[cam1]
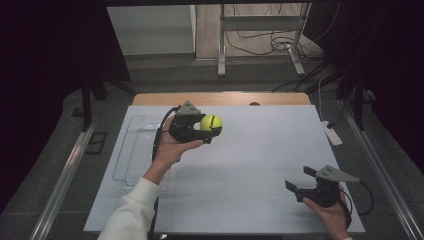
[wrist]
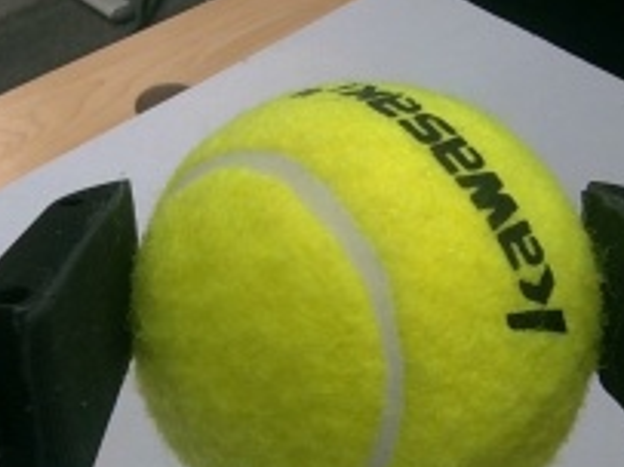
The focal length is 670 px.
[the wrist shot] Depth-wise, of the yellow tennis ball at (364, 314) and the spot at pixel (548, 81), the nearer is the yellow tennis ball at (364, 314).
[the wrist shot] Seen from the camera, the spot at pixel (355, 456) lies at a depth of 2.6 in.
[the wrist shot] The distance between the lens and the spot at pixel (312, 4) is 22.8 in.
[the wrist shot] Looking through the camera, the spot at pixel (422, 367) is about 2.5 in away.
